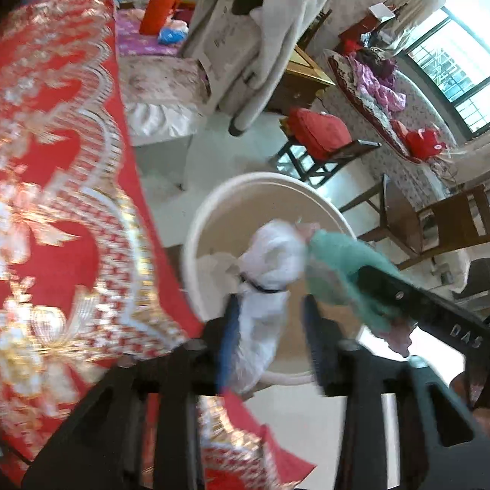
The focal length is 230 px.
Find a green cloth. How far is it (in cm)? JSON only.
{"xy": [335, 256], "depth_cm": 16.1}
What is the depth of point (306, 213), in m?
0.353
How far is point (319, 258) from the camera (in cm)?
16.3
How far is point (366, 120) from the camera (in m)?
1.741
